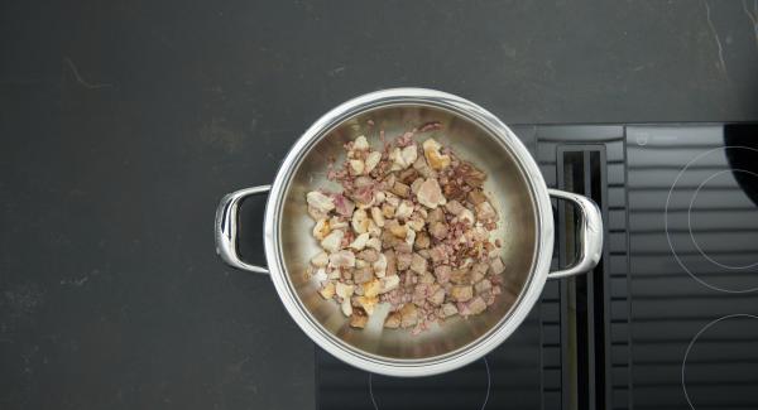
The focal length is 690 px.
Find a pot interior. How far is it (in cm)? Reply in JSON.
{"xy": [495, 186], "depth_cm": 67.4}
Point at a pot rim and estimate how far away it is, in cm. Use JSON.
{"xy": [461, 351], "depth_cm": 60.9}
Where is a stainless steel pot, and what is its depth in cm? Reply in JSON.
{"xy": [500, 187], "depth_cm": 66.8}
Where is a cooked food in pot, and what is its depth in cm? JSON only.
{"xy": [406, 234], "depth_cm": 66.7}
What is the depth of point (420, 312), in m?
0.678
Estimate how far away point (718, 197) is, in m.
0.705
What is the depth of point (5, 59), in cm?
73.5
